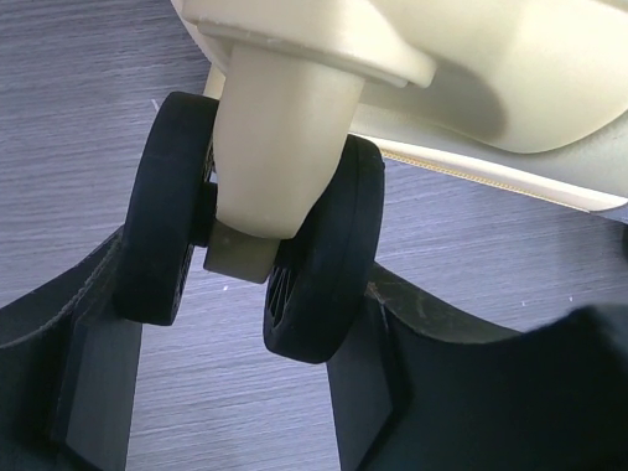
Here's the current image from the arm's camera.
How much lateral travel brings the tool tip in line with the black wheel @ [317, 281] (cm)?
I'd say 1.8 cm right.
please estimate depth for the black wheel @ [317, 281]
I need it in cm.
I'd say 9.8 cm.
